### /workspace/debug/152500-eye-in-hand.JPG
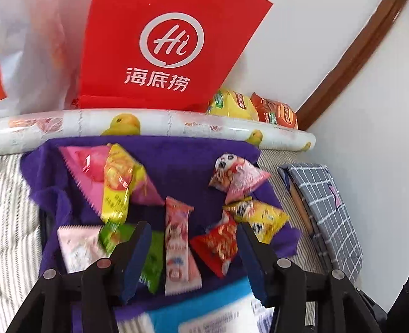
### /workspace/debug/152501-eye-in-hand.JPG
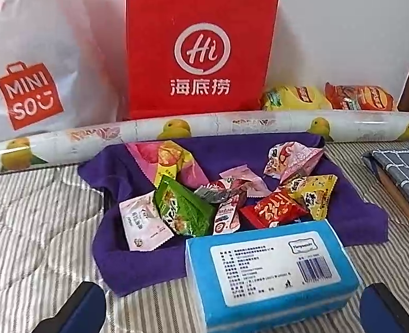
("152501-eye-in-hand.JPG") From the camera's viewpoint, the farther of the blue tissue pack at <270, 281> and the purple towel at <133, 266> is the purple towel.
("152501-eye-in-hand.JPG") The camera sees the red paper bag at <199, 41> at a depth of 462 mm.
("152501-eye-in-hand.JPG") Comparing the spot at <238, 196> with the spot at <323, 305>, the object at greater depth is the spot at <238, 196>.
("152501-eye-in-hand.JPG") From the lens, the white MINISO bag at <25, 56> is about 380 mm away.
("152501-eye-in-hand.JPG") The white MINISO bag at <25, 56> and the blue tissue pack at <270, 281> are 420 mm apart.
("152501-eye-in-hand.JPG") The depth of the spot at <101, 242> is 318 mm.
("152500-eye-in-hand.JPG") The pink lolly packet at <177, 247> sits 186 mm from the camera.
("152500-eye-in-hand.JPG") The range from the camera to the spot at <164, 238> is 197 mm.
